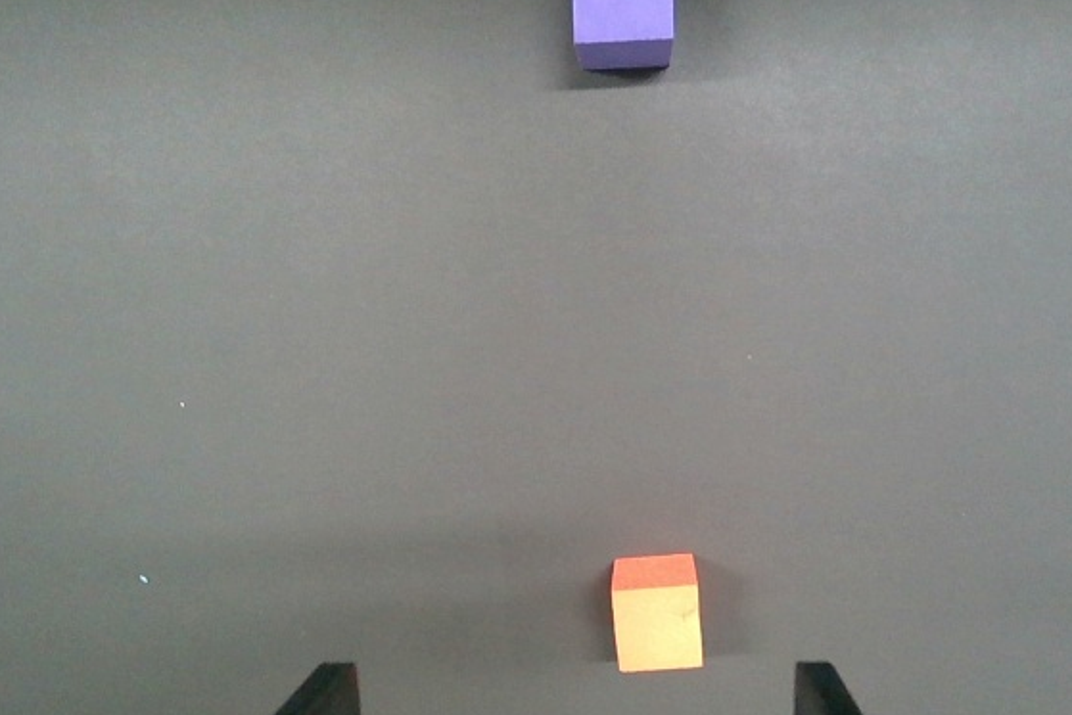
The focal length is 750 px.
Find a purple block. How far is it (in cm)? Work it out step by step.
Position in the image: (620, 0)
Edges: (574, 17), (674, 17)
Apparent size = 674 - 574 = 100 px
Real size ~ 6.1 cm
Distance from the camera = focal length * real size / apparent size = 750 * 6.1 / 100 = 45.8 cm
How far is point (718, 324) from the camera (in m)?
0.54
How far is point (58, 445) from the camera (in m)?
0.58
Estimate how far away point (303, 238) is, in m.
0.54
